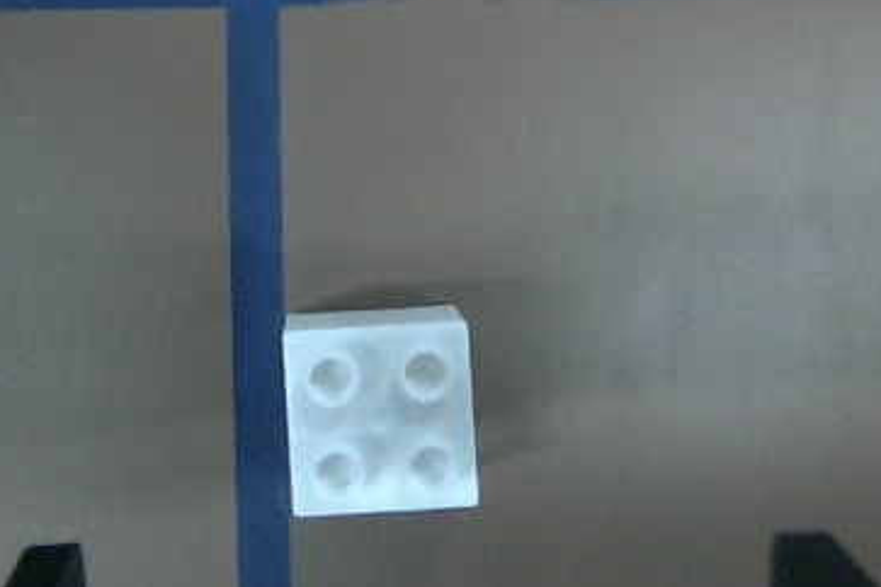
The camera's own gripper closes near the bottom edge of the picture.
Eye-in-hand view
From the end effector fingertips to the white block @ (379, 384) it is 0.040 m.
